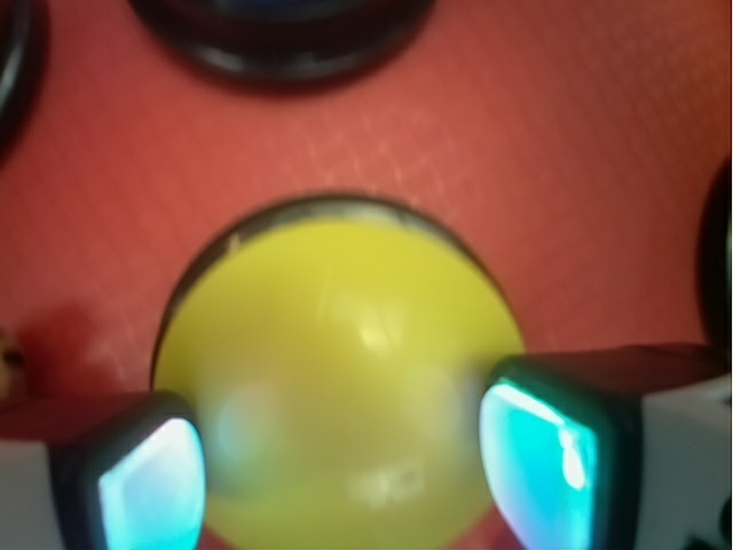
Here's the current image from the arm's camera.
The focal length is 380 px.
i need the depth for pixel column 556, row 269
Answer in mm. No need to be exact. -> 103 mm.
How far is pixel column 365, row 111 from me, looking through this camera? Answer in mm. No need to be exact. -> 97 mm.
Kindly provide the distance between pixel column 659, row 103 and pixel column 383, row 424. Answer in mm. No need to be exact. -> 126 mm.
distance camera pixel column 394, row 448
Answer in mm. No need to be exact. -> 68 mm.
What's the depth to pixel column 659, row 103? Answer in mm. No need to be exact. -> 105 mm.
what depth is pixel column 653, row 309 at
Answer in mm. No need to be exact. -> 106 mm.
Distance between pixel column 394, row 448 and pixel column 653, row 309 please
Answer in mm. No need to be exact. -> 94 mm.
